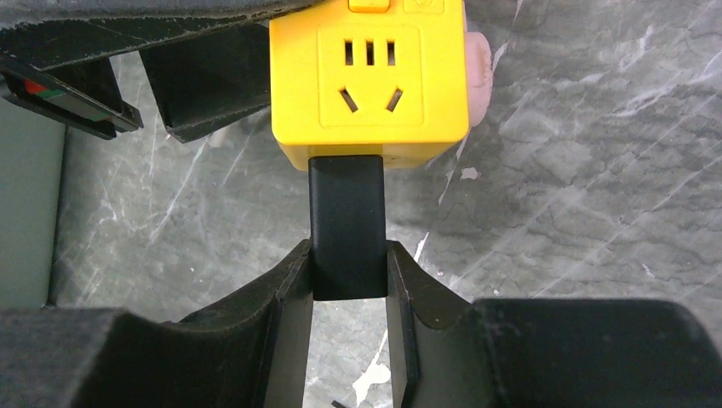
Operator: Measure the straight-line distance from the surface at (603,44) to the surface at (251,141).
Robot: Roughly 0.196m
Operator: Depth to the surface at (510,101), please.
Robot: Roughly 0.174m
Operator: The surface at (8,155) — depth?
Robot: Roughly 0.282m
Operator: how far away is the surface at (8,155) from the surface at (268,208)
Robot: Roughly 0.221m
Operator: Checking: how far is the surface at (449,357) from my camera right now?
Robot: Roughly 0.048m
